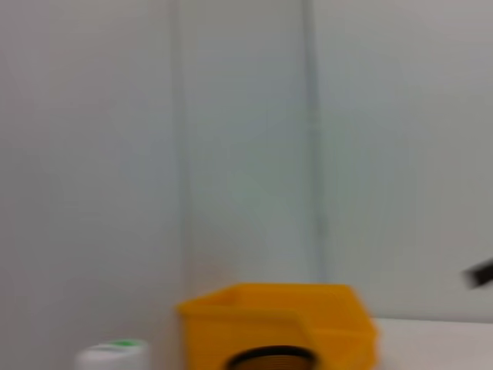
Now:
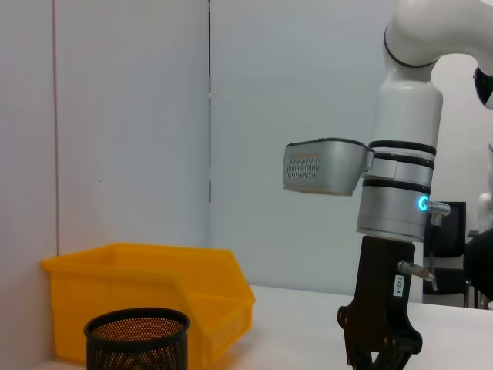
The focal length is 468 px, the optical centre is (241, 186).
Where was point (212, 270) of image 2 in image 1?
[333, 305]
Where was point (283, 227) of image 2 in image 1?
[400, 255]
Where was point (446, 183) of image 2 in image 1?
out of view
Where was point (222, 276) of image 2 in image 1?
[343, 310]
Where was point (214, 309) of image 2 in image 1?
[339, 344]
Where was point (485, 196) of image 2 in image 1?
out of view
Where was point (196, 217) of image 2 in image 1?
[309, 252]
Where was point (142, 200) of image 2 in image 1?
[257, 240]
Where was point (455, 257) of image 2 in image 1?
out of view
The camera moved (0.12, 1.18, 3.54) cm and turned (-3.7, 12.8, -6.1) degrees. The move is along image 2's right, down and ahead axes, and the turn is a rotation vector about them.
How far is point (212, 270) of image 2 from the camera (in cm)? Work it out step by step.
In image 1: (333, 305)
Lens distortion: small
Without the rotation = (333, 305) rotated by (3.7, -12.8, 6.1) degrees = (216, 275)
Shift in y = 275 - 270 = 5 px, too small to triangulate
Estimated depth: about 60.5 cm
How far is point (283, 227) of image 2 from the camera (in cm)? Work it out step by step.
In image 1: (400, 255)
Lens distortion: small
Without the rotation = (400, 255) rotated by (3.7, -12.8, 6.1) degrees = (283, 232)
Shift in y = 232 - 227 = 5 px, too small to triangulate
Estimated depth: about 88.6 cm
